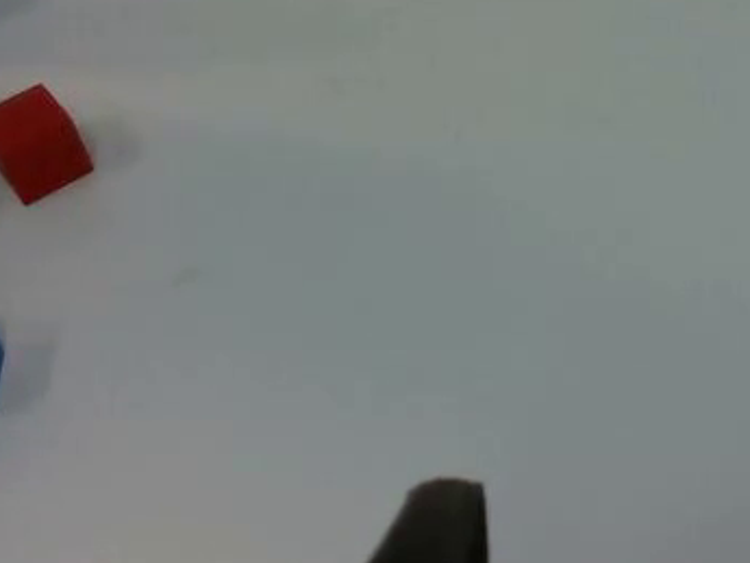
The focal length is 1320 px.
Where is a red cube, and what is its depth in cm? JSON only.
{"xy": [31, 138], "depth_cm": 50.1}
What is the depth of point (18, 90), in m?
0.557
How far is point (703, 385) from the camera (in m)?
0.451
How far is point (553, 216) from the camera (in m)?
0.502
